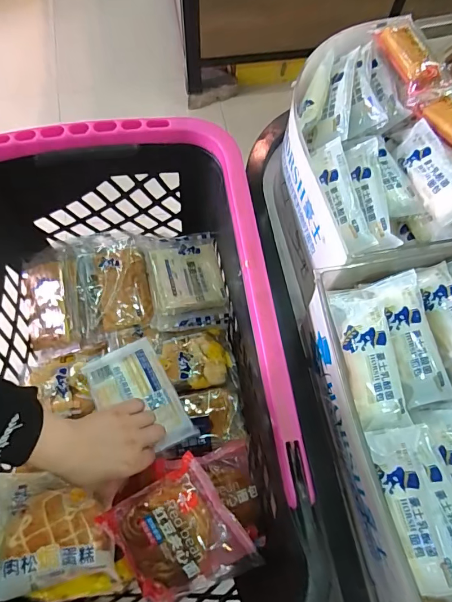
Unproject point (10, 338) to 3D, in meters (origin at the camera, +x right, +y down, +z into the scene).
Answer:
(-0.304, 0.053, 0.568)

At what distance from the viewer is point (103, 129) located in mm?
488

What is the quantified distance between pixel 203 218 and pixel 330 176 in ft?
0.915

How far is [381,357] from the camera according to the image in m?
0.344

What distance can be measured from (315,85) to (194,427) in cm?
42.6

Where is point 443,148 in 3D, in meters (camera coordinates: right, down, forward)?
(0.218, -0.153, 0.402)

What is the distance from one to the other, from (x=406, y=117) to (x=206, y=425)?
43.8cm

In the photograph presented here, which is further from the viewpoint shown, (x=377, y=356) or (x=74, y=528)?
(x=74, y=528)

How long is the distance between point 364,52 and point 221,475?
0.522 meters

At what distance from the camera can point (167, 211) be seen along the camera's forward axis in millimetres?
630

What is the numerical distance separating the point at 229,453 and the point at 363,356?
0.784ft

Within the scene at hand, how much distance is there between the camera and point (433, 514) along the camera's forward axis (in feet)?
0.982

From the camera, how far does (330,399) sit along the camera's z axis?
1.291ft

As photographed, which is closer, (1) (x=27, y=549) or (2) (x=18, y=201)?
(1) (x=27, y=549)

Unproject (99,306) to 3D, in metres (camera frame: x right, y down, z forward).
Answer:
(-0.186, 0.009, 0.591)

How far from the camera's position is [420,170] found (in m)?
0.404

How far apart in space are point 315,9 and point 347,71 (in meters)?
1.038

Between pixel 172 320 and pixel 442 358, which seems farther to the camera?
pixel 172 320

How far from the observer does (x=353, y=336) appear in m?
0.345

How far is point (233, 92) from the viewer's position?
158.0 cm

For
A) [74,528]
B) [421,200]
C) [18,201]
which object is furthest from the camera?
[18,201]

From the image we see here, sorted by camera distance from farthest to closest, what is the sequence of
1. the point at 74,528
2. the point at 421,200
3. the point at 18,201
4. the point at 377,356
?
1. the point at 18,201
2. the point at 74,528
3. the point at 421,200
4. the point at 377,356

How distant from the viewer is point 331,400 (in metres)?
0.391
